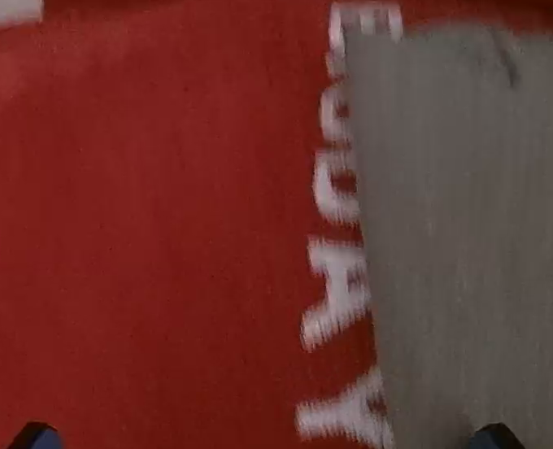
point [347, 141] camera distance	183 mm
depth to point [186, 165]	188 mm
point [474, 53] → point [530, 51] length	27 mm
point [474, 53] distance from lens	187 mm
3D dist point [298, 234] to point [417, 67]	84 mm
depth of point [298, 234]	169 mm
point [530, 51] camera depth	186 mm
